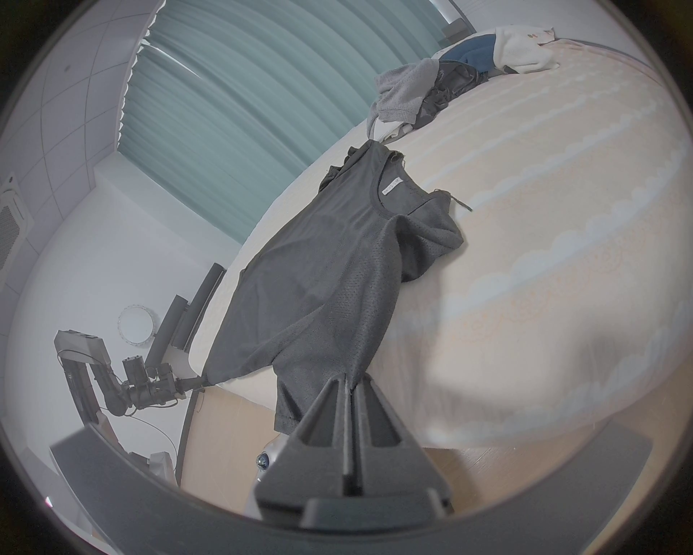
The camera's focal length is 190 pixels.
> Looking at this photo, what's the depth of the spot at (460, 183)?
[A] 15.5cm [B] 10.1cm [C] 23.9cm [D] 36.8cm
[A]
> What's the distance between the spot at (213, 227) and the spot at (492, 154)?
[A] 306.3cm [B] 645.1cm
[A]
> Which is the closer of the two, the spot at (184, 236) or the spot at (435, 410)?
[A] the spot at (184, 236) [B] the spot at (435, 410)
[B]
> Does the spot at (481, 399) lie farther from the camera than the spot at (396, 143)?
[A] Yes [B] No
[B]
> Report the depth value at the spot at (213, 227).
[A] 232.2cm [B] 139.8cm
[A]
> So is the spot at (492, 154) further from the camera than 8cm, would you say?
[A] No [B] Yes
[B]
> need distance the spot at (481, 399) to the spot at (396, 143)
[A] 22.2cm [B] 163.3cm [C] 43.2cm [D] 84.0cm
[C]
